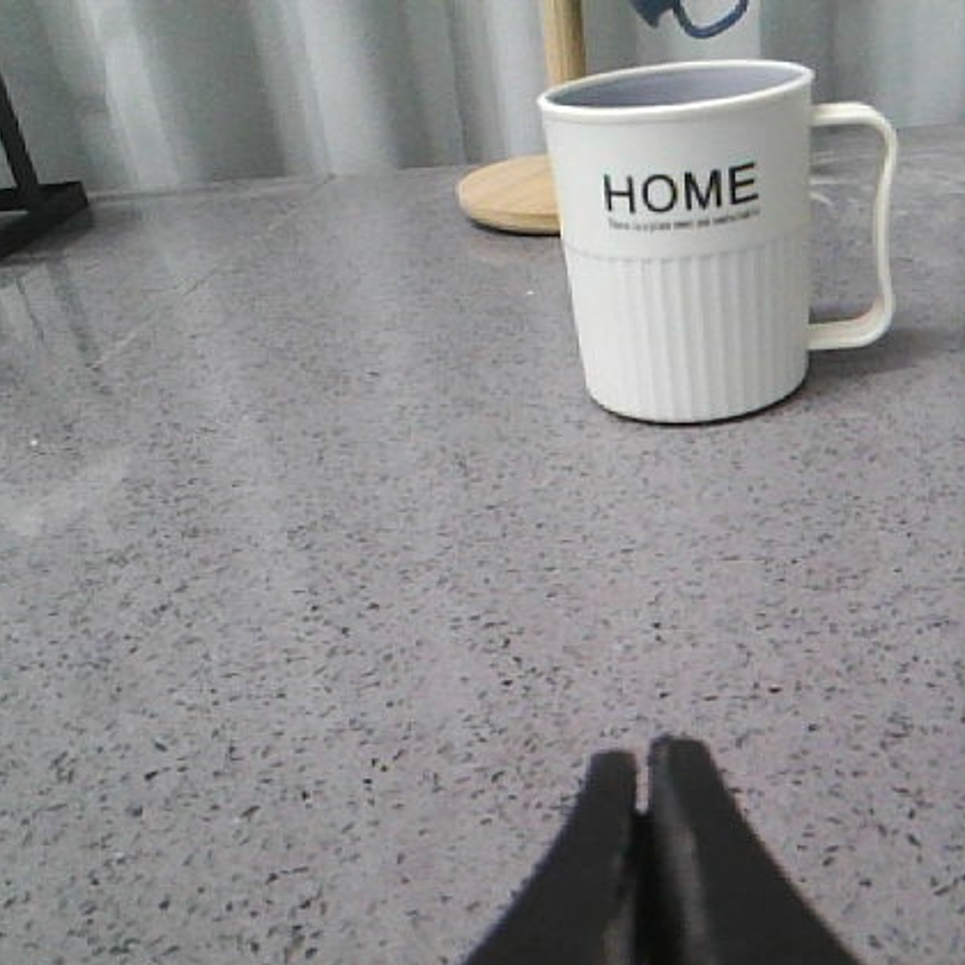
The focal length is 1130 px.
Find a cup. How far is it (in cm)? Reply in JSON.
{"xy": [683, 171], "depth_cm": 31.8}
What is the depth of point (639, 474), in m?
0.335
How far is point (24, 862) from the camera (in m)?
0.217
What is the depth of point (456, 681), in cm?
25.3
